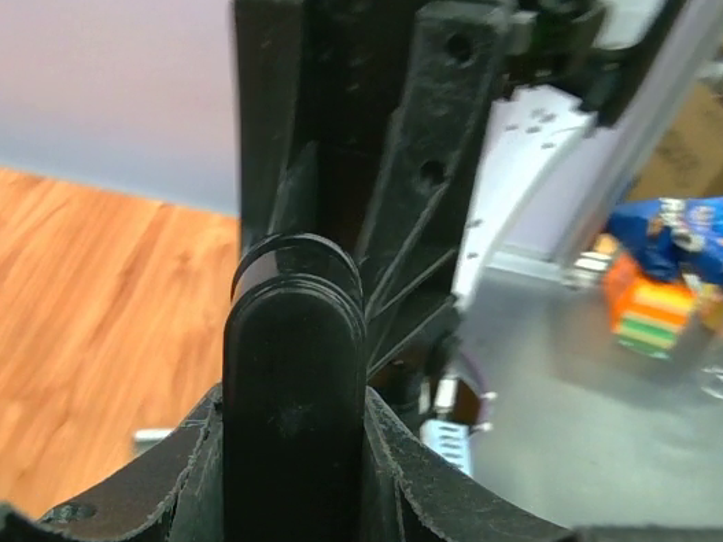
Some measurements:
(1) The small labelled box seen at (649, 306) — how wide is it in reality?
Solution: 4.2 inches
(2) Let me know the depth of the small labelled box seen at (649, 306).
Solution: 28.5 inches
